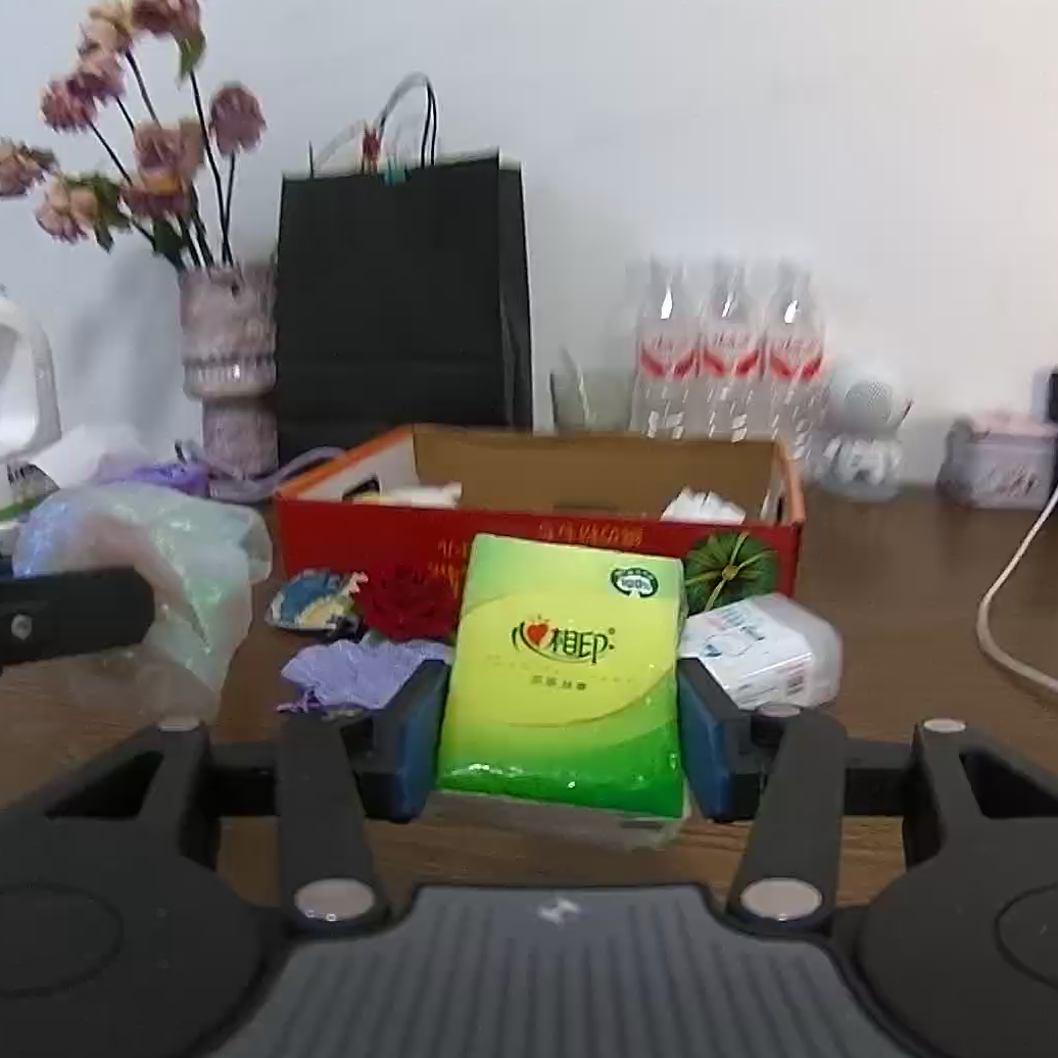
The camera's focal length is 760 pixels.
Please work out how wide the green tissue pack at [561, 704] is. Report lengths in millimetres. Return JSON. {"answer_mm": 39}
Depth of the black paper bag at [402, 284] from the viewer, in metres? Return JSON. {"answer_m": 0.707}
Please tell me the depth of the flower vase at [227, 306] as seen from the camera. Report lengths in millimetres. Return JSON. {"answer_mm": 745}
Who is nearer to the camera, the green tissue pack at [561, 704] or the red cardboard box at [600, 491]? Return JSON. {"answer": "green tissue pack"}
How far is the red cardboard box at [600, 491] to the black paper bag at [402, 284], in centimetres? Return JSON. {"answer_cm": 28.1}
